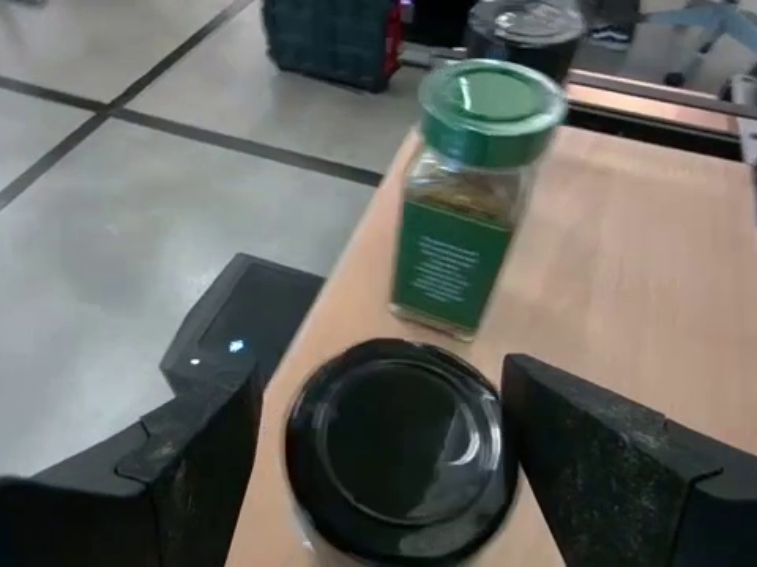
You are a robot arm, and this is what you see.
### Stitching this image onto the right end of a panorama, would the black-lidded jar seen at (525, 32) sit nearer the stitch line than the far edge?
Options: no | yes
no

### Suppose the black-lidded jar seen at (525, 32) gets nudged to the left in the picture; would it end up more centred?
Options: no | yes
yes

